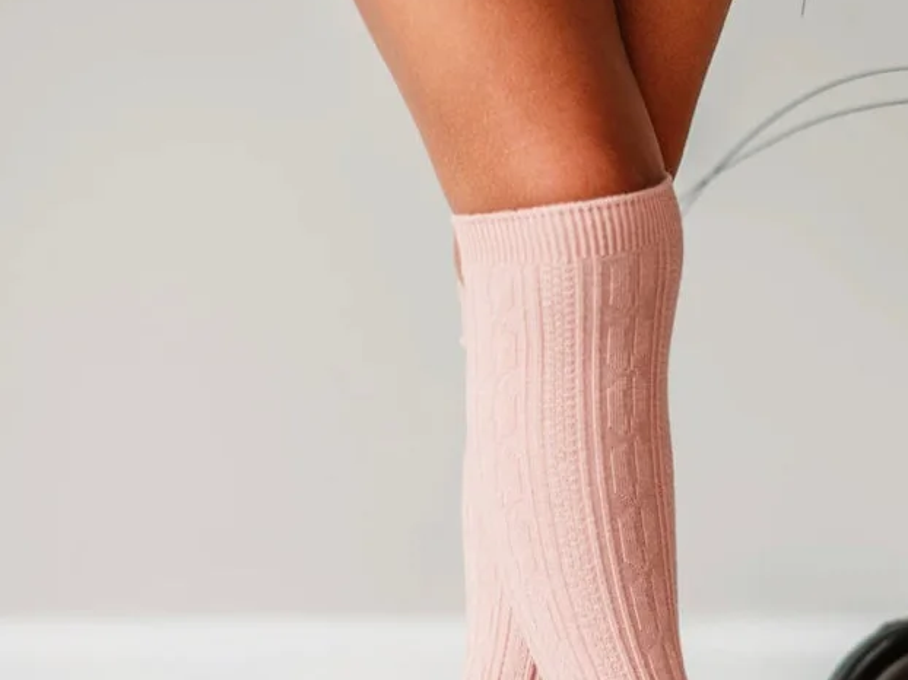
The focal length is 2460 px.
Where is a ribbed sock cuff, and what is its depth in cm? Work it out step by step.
Pixel: (572, 228)
Edge pixels: (459, 242), (678, 213)
Apparent size = sqrt((678 - 459)^2 + (242 - 213)^2) = 221 px
True size: about 8.3 cm
Depth = focal length * true size / apparent size = 2460 * 8.3 / 221 = 92.4 cm
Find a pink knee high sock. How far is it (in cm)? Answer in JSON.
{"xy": [584, 467], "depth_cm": 93.6}
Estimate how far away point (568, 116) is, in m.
0.914
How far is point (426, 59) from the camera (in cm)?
91.0
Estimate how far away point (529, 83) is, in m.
0.908
